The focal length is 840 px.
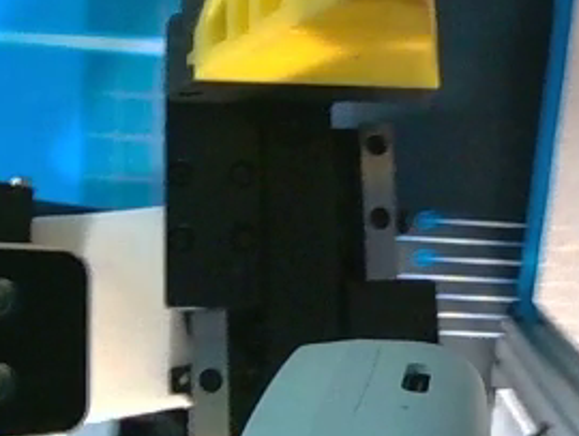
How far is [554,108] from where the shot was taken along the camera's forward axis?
0.718m

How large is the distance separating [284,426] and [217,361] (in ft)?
0.386

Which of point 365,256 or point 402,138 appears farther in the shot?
point 402,138

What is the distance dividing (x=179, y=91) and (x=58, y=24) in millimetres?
566

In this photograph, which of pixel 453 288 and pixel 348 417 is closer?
pixel 348 417

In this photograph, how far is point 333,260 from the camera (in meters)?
0.210

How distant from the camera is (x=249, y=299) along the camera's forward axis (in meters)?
0.204

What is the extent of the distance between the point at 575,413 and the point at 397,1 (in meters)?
0.526

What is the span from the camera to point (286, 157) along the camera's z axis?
8.30 inches

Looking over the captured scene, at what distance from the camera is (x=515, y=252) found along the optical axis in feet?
2.567

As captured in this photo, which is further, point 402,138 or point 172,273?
point 402,138

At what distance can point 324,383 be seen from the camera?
95 millimetres

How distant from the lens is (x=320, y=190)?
21.1 cm

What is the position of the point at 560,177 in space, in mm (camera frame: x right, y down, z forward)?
(222, -33, 673)

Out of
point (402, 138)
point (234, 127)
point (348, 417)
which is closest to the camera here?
point (348, 417)

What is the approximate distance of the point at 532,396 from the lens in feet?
2.258

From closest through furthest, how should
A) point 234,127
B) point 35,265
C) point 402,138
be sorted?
point 35,265 < point 234,127 < point 402,138

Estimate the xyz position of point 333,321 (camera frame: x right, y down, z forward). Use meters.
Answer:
(0.011, 0.025, 0.208)

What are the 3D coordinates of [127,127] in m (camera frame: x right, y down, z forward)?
(-0.141, -0.080, 0.747)

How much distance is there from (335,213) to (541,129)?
1.893ft

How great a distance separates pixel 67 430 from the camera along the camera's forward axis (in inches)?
7.43

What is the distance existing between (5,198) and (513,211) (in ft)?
2.090

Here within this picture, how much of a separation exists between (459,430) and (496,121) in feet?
2.284
